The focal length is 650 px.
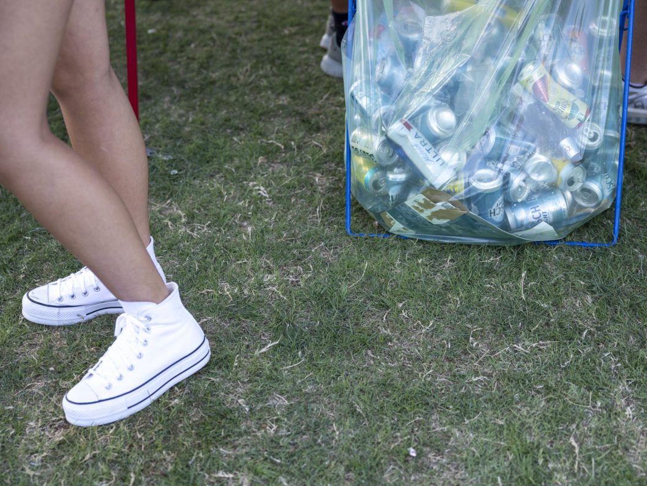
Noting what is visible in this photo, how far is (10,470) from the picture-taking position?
3.58 feet

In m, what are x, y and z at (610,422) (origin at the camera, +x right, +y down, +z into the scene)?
(0.51, 0.32, 1.14)

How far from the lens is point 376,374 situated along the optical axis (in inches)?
49.6

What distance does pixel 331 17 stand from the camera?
2.57 meters

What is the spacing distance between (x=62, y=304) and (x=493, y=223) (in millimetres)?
979

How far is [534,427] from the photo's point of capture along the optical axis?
1134 mm

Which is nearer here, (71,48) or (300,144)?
(71,48)

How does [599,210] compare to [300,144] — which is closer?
[599,210]

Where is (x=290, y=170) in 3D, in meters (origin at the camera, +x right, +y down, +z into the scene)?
(-0.10, -0.22, 1.94)

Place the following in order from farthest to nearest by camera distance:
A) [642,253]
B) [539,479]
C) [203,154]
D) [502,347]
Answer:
[203,154] > [642,253] > [502,347] > [539,479]

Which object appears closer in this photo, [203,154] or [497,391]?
[497,391]

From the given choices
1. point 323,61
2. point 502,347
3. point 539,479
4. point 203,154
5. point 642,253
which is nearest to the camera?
point 539,479

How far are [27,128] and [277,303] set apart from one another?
668 millimetres

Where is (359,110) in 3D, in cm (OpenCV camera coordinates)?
(8, -31, 151)

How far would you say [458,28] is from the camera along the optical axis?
4.75ft

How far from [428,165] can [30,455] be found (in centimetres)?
98

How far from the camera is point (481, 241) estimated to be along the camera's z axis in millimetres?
1575

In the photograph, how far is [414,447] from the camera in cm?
111

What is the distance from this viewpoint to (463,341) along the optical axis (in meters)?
1.33

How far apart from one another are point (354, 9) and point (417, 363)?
0.86 meters

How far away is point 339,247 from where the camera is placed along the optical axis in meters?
1.63

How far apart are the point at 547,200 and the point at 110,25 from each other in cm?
235

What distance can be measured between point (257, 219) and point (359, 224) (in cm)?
28
